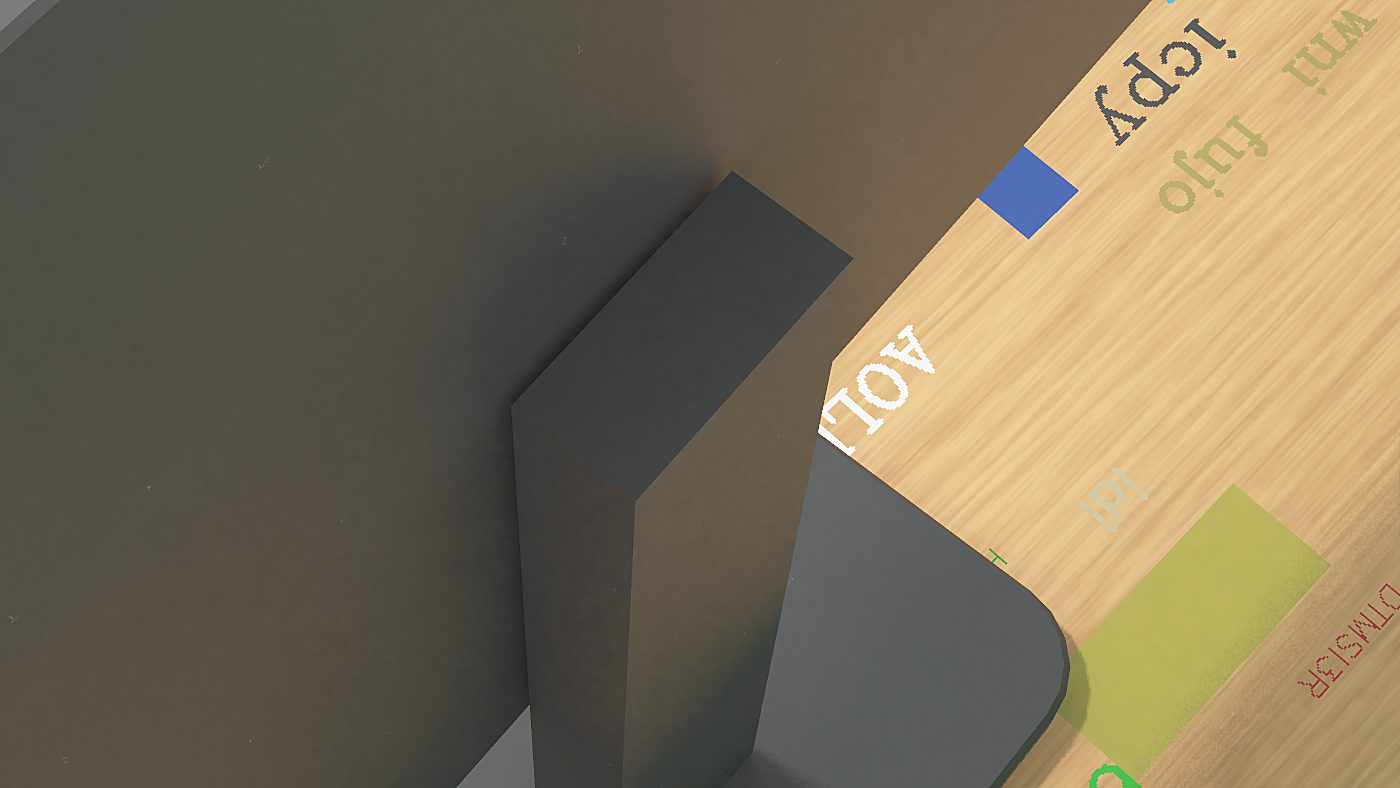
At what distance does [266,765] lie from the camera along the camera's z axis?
1.351ft

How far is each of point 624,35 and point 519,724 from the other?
1.121ft

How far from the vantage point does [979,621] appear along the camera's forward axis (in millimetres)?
671

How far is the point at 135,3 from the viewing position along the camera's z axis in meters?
0.234

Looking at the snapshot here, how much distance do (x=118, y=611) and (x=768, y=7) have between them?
0.444 feet

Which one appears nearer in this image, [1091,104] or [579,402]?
[579,402]

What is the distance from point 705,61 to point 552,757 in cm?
22.1

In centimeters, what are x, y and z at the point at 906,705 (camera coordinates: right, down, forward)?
(5.4, 8.1, 66.1)

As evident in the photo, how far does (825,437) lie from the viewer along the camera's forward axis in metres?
0.703

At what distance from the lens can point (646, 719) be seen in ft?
1.663

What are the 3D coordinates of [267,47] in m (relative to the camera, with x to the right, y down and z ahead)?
(-0.044, -0.035, 0.261)

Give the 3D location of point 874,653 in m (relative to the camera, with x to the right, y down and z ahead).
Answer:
(0.046, 0.068, 0.666)

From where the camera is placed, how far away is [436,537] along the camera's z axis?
411 millimetres

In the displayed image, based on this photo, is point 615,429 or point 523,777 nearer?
point 615,429

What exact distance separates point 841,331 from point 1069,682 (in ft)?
0.522

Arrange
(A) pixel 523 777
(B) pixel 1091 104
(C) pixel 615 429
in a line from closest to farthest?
1. (C) pixel 615 429
2. (A) pixel 523 777
3. (B) pixel 1091 104

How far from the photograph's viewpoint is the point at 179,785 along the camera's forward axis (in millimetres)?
382

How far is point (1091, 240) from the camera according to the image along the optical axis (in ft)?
2.403

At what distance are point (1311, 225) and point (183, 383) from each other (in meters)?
0.504

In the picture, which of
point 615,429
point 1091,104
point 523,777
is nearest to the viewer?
point 615,429

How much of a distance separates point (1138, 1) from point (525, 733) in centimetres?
23.9

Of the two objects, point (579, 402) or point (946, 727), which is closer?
point (579, 402)

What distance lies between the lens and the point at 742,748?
2.085 feet
